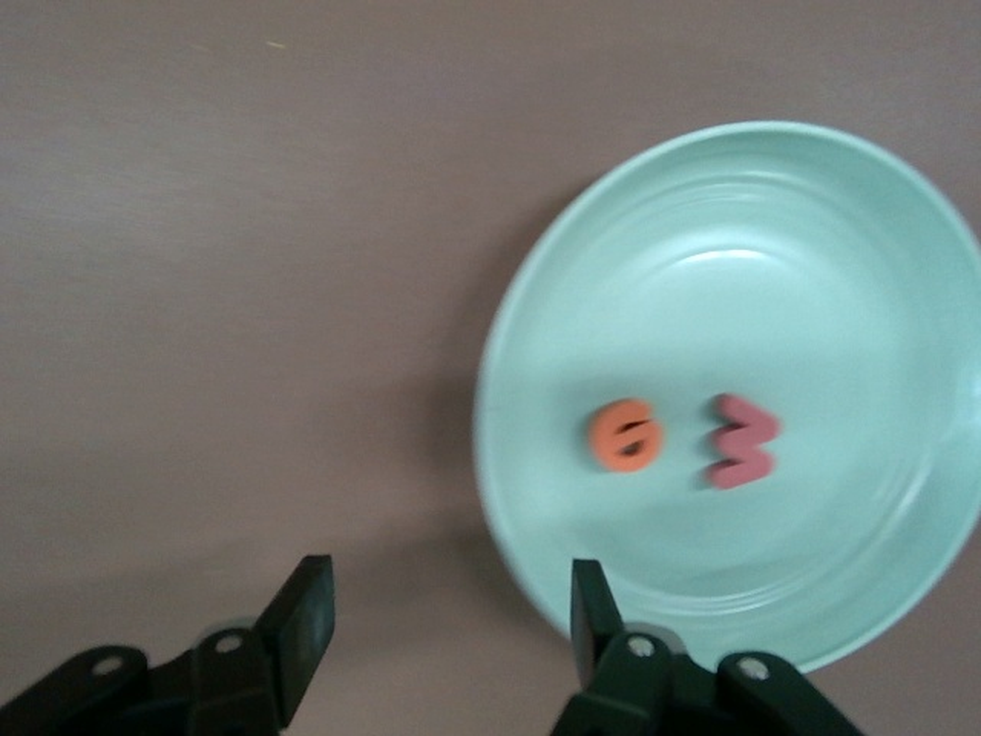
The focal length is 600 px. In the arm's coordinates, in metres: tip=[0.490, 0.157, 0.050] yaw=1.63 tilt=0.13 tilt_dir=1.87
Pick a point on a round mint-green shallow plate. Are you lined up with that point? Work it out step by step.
Round mint-green shallow plate: at (774, 264)
Where the gripper would land: (444, 519)
Gap right in the image ≈ 0.127 m
Gap up in the image ≈ 0.092 m
Image right, in the arm's axes = (cos(yaw), sin(yaw)) = (cos(1.63), sin(1.63)) = (-0.059, 0.998)
Image up, in the arm's axes = (-sin(yaw), cos(yaw)) = (-0.998, -0.059)
Move = gap right × image right + gap up × image up = 0.127 × (-0.059, 0.998) + 0.092 × (-0.998, -0.059) = (-0.099, 0.121) m
Target = tip + move = (0.490, 0.157) + (-0.099, 0.121) = (0.391, 0.278) m
Distance to move = √((-0.099)² + 0.121²) = 0.156 m
Lined up (within 0.02 m)? 0.156 ≥ 0.02, so no
